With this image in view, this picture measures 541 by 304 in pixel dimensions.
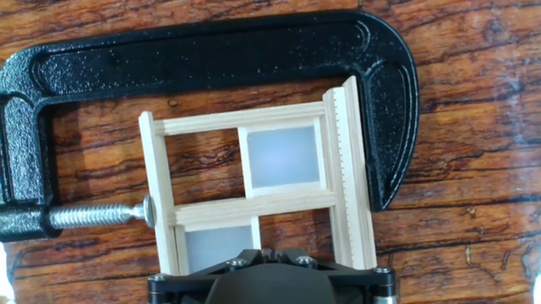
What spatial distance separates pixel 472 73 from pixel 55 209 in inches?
12.23

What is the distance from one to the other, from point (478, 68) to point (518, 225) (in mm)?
119

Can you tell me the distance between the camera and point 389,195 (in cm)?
25.7

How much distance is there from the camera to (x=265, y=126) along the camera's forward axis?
10.65 inches

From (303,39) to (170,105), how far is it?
107mm

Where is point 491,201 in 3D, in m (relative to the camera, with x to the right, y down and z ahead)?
(0.159, 0.032, 0.280)

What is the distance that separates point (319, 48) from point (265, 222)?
130 mm

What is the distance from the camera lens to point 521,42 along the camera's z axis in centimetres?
27.4

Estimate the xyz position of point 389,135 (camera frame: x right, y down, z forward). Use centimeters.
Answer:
(7.8, -1.5, 25.9)

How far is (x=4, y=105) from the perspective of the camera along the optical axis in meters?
0.266

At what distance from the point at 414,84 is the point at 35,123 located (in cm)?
26.1

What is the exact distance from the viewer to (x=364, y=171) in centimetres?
26.0

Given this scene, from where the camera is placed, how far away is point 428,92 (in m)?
0.277

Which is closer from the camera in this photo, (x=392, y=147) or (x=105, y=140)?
(x=392, y=147)

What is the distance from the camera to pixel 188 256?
0.909 feet

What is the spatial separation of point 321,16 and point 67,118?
0.645 ft

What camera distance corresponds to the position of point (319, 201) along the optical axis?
10.50 inches

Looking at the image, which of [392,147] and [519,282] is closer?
[392,147]

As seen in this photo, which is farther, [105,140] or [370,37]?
[105,140]

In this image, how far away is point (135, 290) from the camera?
286 millimetres

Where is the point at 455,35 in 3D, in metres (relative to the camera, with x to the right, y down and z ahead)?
(0.130, -0.088, 0.274)
